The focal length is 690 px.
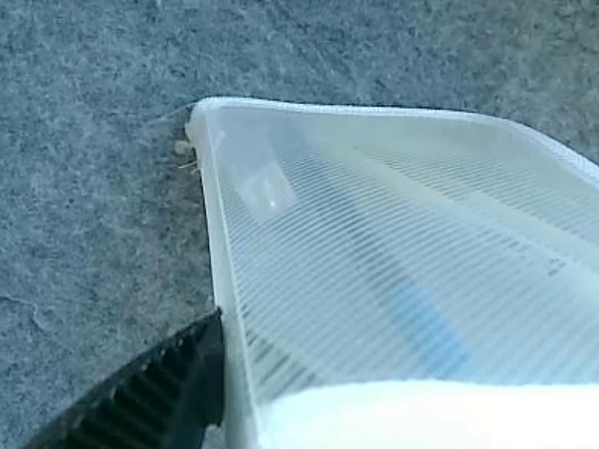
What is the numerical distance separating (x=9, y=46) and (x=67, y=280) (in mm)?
93

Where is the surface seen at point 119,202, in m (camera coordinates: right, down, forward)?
(-0.069, -0.009, 0.262)

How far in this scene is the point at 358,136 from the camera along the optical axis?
256 mm

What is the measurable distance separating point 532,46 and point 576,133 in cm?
4.0

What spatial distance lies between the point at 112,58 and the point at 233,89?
0.048 m

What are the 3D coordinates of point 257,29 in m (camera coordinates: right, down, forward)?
(-0.017, -0.077, 0.275)

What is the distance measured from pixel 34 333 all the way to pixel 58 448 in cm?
17.5

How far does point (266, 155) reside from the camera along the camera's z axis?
0.235 metres

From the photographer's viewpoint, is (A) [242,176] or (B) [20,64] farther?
(B) [20,64]

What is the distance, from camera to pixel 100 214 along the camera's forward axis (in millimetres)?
261

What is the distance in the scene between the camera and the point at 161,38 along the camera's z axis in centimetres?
26.9

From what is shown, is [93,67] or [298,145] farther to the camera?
[93,67]

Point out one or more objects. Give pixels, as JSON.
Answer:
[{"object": "pouch", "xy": [431, 266]}]

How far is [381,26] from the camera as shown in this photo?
0.283m

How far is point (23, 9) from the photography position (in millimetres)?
262

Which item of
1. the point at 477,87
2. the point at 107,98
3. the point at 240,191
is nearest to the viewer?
the point at 240,191

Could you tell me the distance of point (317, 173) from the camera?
0.221m

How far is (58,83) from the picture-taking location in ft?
0.859
